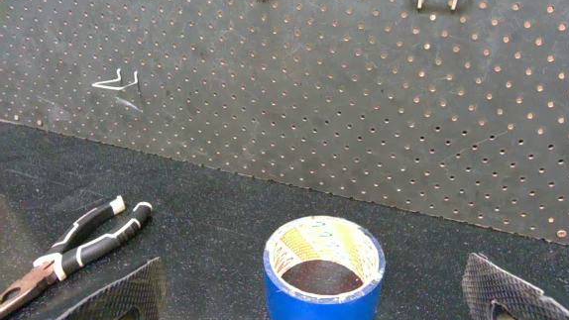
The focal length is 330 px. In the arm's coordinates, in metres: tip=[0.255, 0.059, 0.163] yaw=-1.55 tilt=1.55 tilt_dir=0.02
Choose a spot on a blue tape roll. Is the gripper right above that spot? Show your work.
Blue tape roll: pixel (304, 312)
Where the gripper would land: below the picture
Gap right in the picture ≈ -0.003 m
Gap up in the picture ≈ 0.066 m
Picture right, in the arm's axes = (cos(yaw), sin(yaw)) = (cos(-1.55), sin(-1.55)) = (0.021, -1.000)
Picture up, in the arm's axes = (-sin(yaw), cos(yaw)) = (1.000, 0.021)
Move = gap right × picture right + gap up × picture up = -0.003 × (0.021, -1.000) + 0.066 × (1.000, 0.021) = (0.066, 0.004) m
Goal = tip + move = (0.255, 0.059) + (0.066, 0.004) = (0.321, 0.063) m
Distance to move = √(0.066² + 0.004²) = 0.066 m
Lined up (within 0.02 m)? 0.066 ≥ 0.02, so no
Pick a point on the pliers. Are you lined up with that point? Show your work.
Pliers: pixel (69, 256)
Where the gripper would land: below the picture
Gap right in the picture ≈ -0.210 m
Gap up in the picture ≈ 0.128 m
Picture right, in the arm's axes = (cos(yaw), sin(yaw)) = (cos(-1.55), sin(-1.55)) = (0.021, -1.000)
Picture up, in the arm's axes = (-sin(yaw), cos(yaw)) = (1.000, 0.021)
Move = gap right × picture right + gap up × picture up = -0.210 × (0.021, -1.000) + 0.128 × (1.000, 0.021) = (0.124, 0.213) m
Goal = tip + move = (0.255, 0.059) + (0.124, 0.213) = (0.379, 0.272) m
Distance to move = √(0.124² + 0.213²) = 0.246 m
Lined up (within 0.02 m)? 0.246 ≥ 0.02, so no
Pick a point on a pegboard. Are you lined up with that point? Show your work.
Pegboard: pixel (434, 111)
Where the gripper would land: below the picture
Gap right in the picture ≈ 0.116 m
Gap up in the picture ≈ 0.237 m
Picture right, in the arm's axes = (cos(yaw), sin(yaw)) = (cos(-1.55), sin(-1.55)) = (0.021, -1.000)
Picture up, in the arm's axes = (-sin(yaw), cos(yaw)) = (1.000, 0.021)
Move = gap right × picture right + gap up × picture up = 0.116 × (0.021, -1.000) + 0.237 × (1.000, 0.021) = (0.239, -0.111) m
Goal = tip + move = (0.255, 0.059) + (0.239, -0.111) = (0.494, -0.052) m
Distance to move = √(0.239² + (-0.111)²) = 0.264 m
Lined up (within 0.02 m)? 0.264 ≥ 0.02, so no
